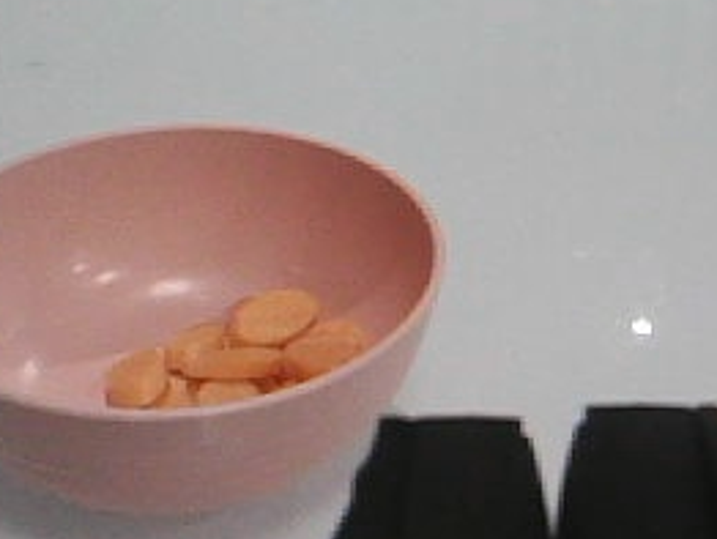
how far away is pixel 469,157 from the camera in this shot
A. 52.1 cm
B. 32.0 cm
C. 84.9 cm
A
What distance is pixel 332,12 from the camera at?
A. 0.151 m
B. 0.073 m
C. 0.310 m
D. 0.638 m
D
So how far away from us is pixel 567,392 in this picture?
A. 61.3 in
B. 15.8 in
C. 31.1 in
B
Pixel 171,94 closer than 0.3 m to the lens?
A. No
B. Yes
A
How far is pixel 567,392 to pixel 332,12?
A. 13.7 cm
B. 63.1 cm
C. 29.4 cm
C
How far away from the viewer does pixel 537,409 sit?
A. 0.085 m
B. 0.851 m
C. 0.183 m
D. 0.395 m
D
